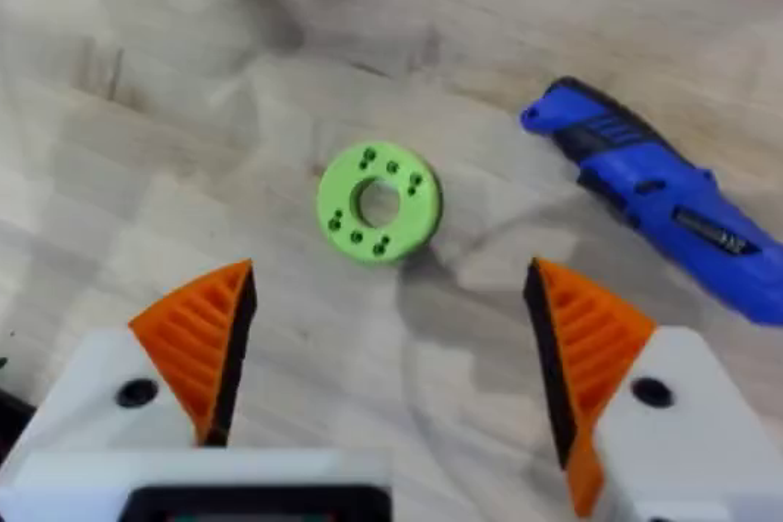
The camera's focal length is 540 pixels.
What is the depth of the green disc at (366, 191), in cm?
39.3
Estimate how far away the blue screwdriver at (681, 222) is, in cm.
31.0
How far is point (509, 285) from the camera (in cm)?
38.5
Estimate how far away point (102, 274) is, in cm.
46.8
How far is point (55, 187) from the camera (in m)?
0.48
